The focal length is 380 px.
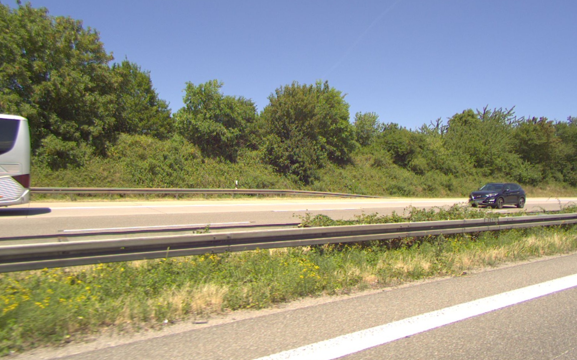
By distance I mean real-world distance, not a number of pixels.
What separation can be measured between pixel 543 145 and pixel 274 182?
164ft

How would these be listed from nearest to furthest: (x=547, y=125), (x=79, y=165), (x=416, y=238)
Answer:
1. (x=416, y=238)
2. (x=79, y=165)
3. (x=547, y=125)

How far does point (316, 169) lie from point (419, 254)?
93.4 feet

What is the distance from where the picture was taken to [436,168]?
157 feet

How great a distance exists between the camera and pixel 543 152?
2423 inches

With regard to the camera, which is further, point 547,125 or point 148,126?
point 547,125

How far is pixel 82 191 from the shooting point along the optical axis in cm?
1422

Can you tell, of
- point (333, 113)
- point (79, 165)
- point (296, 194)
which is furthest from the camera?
point (333, 113)

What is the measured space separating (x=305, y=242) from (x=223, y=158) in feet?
85.8

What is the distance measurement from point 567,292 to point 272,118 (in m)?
29.9

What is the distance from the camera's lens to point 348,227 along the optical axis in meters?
6.86

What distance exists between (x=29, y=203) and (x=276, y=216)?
9.13m

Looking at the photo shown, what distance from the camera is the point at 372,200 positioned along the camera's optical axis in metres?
26.6

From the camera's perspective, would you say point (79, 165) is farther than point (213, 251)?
Yes

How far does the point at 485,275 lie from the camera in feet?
20.3

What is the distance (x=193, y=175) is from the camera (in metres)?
28.0

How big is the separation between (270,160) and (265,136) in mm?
2416

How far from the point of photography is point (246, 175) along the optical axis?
29.9m

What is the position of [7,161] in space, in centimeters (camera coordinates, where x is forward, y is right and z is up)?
(1276, -996, 64)

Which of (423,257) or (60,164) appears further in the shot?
(60,164)

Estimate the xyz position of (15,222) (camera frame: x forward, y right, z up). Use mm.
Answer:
(10845, -8194, -1244)

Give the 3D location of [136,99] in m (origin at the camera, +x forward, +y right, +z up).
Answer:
(30.13, -12.45, 6.36)

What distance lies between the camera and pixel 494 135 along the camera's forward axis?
57483 mm
